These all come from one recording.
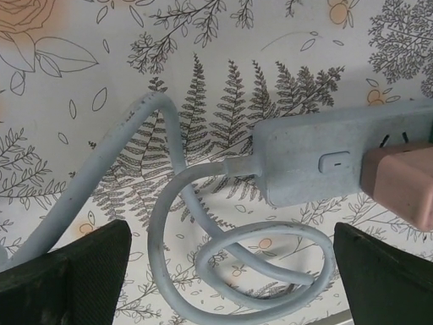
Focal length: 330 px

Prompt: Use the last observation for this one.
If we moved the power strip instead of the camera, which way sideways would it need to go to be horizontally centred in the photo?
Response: Left.

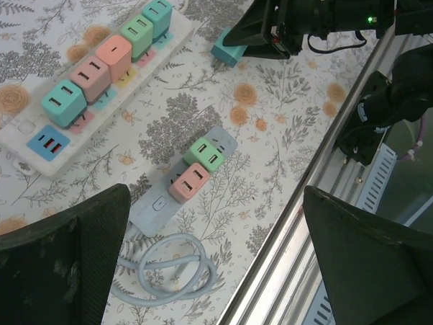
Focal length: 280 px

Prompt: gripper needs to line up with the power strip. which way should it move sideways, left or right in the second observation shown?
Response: Left.

